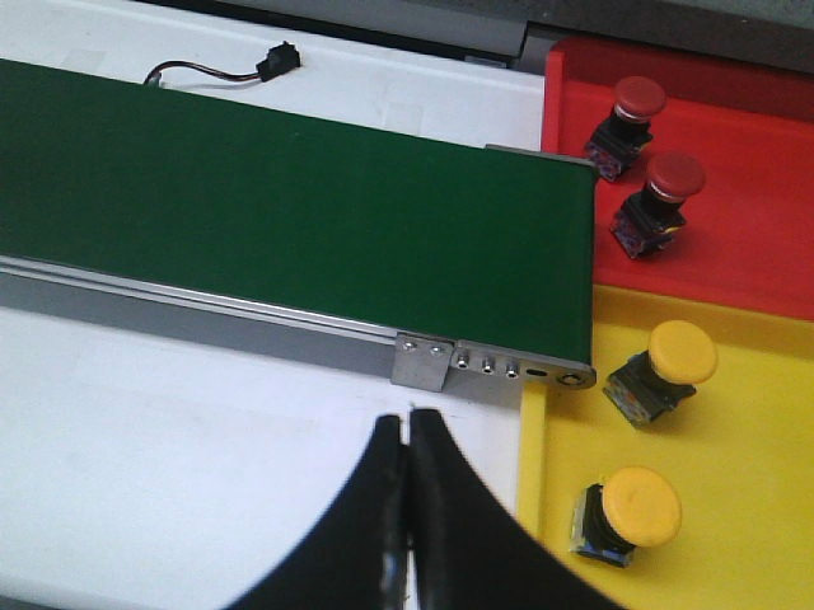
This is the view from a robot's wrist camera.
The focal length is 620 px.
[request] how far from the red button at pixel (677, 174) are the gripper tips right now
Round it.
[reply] 36 cm.
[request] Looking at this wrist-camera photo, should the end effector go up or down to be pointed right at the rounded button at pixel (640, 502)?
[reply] Down.
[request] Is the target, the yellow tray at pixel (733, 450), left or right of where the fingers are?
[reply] Right.
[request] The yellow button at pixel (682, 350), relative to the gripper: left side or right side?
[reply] Right.
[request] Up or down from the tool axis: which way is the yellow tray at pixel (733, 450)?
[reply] Down.
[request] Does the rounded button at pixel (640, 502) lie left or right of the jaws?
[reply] Right.
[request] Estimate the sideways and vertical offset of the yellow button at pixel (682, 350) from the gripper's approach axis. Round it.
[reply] 15 cm right / 8 cm down.
